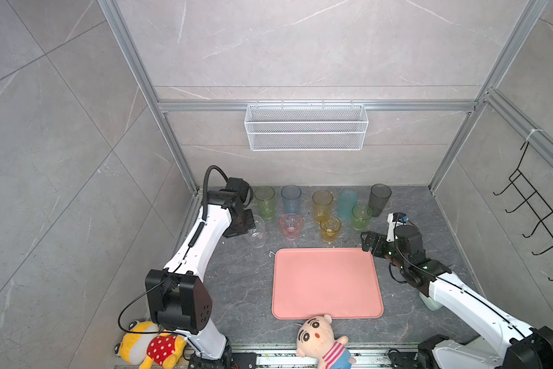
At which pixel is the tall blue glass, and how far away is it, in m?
(291, 194), 1.023 m
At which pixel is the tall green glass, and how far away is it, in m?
(267, 207), 1.067 m
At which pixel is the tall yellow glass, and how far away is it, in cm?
(323, 203), 98.9 cm
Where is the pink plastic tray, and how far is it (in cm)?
(339, 283), 90.5 cm
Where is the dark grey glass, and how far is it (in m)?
(379, 197), 1.020 m
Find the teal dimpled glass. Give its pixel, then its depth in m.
(348, 197), 1.094 m
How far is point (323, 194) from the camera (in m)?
1.02
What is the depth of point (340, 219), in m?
1.11
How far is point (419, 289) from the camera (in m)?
0.61
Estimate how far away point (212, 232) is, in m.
0.53
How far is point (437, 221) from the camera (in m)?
1.11
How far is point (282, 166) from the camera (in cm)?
118.1
